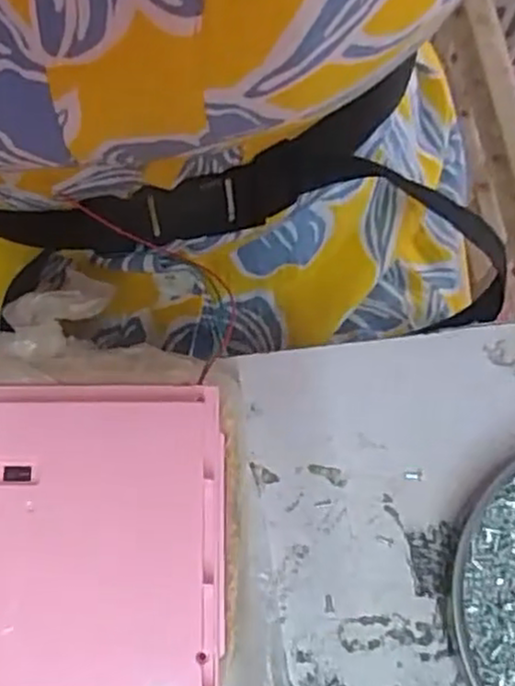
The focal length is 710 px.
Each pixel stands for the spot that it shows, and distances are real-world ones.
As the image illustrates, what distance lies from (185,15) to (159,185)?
0.120 m

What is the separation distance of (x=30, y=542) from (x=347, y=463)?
133mm

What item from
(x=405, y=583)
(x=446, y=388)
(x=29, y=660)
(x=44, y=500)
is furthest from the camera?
(x=446, y=388)

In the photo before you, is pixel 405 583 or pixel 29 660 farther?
pixel 405 583

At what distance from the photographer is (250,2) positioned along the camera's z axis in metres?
0.205

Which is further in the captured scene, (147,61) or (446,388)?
(446,388)

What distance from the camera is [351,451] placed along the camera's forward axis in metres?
0.296

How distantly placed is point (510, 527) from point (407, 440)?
49 millimetres

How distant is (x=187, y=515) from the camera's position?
0.737 feet

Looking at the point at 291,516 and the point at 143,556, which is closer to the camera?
the point at 143,556

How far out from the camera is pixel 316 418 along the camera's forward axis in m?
0.301

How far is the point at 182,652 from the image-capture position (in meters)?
0.212

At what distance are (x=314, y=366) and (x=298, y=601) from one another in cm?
9.7

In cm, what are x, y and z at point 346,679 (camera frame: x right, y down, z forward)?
(3.2, 12.6, 26.1)

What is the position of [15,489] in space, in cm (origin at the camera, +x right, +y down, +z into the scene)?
(-8.2, 5.0, 22.7)

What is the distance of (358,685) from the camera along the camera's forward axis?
26.1cm

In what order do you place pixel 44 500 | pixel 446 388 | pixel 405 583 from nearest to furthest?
pixel 44 500
pixel 405 583
pixel 446 388

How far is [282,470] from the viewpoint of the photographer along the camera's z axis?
293mm

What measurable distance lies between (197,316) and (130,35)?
18.0cm

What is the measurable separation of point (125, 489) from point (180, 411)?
0.037 metres

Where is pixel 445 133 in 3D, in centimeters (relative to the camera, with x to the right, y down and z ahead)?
(9.8, -11.1, 44.3)

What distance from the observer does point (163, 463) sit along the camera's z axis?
0.776 ft

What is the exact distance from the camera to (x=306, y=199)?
0.363 meters
